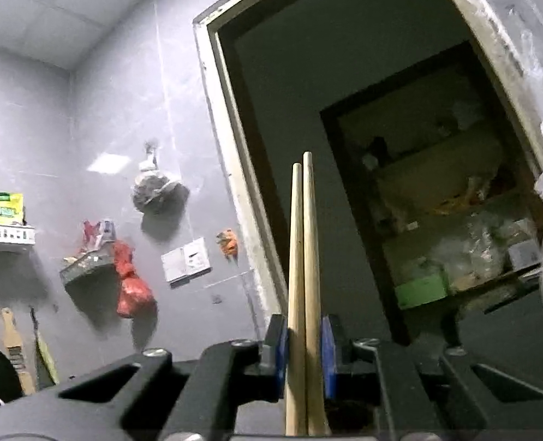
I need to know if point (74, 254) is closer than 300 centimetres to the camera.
Yep.
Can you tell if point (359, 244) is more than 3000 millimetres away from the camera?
Nope.
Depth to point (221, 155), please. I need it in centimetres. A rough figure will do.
110 centimetres from the camera.
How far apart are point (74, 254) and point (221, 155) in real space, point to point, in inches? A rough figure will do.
Roughly 29 inches.
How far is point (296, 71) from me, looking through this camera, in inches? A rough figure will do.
Looks like 88 inches.
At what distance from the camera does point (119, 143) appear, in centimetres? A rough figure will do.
About 135 centimetres from the camera.
